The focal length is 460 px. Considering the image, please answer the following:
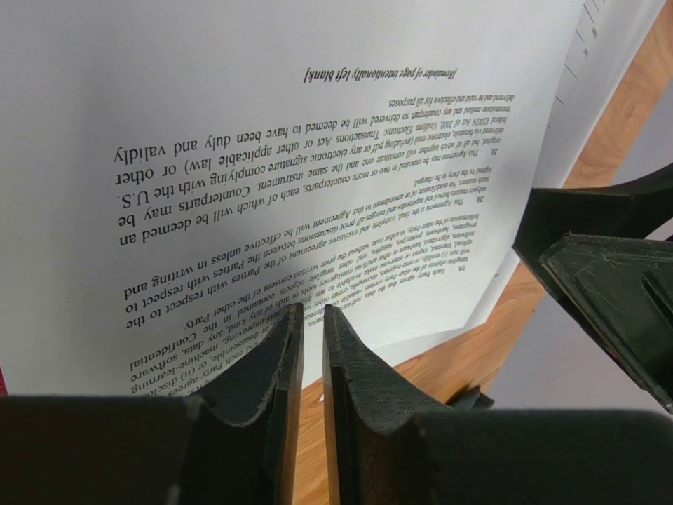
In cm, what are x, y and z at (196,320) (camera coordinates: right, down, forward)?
(-3.5, 1.7, 11.3)

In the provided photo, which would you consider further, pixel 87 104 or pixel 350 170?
pixel 350 170

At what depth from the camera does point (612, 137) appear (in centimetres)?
37.5

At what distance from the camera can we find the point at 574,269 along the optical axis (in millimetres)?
164

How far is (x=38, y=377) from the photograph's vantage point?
0.087 m

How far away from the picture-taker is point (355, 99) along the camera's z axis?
0.386ft

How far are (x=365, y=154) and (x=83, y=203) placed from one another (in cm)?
7.9

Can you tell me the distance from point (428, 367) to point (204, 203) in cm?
24.6

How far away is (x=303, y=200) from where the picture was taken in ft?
0.400

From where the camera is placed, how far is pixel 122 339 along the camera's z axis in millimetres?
98

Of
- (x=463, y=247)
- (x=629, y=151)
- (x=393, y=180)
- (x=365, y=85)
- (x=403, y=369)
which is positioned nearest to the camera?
(x=365, y=85)

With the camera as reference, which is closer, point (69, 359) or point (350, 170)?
point (69, 359)

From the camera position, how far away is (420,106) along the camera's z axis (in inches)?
5.56

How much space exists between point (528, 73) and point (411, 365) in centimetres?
17.1

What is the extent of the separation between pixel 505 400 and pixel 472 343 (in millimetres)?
285

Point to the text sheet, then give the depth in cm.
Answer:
[280,136], 10.5 cm

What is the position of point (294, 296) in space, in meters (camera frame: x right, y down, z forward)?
(-0.013, 0.014, 0.142)

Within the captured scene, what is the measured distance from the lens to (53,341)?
8.5 centimetres
